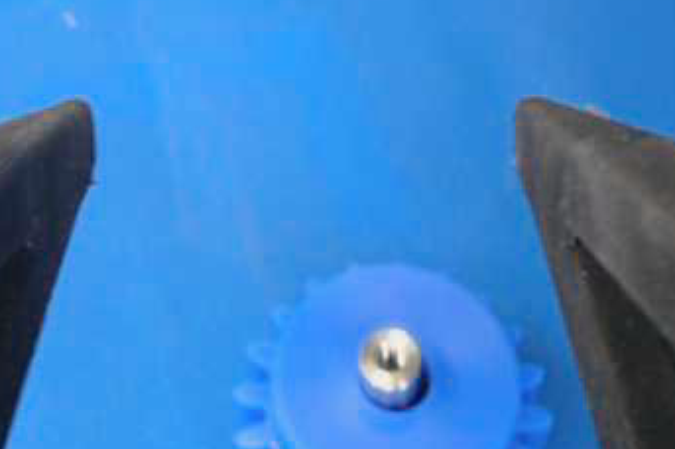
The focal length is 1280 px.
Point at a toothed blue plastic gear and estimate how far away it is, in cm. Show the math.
Pixel: (319, 442)
Edge pixels: (242, 383), (541, 379)
Size in the image = sqrt((541 - 242)^2 + (383 - 379)^2) = 299 px
Actual size: about 6.0 cm
Distance = focal length * actual size / size in the image = 1280 * 6.0 / 299 = 25.7 cm
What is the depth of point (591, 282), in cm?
13.4
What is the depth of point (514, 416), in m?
0.240
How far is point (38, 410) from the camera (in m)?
0.290
